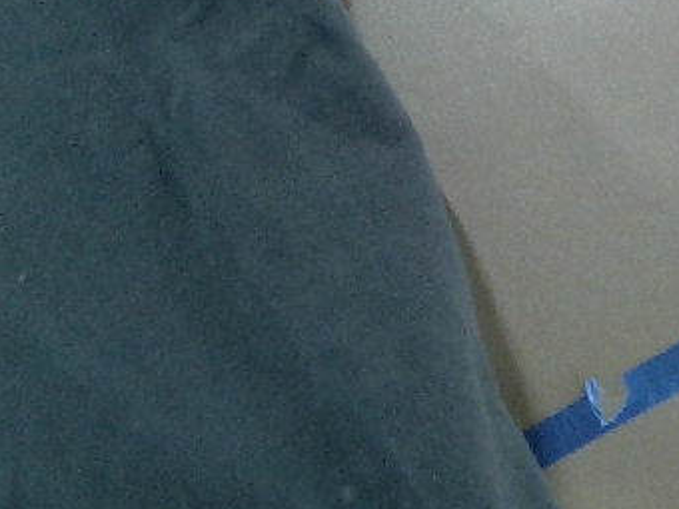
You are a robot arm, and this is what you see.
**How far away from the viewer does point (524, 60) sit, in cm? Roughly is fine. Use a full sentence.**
The distance from the camera to point (524, 60) is 23 centimetres.

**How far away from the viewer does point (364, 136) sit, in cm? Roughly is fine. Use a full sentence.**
The distance from the camera to point (364, 136) is 23 centimetres.

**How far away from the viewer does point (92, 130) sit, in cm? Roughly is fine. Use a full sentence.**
The distance from the camera to point (92, 130) is 27 centimetres.

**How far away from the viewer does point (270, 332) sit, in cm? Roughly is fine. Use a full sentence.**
The distance from the camera to point (270, 332) is 23 centimetres.

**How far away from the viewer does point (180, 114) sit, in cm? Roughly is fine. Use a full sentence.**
The distance from the camera to point (180, 114) is 25 centimetres.

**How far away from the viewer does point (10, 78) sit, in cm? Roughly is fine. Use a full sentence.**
The distance from the camera to point (10, 78) is 28 centimetres.

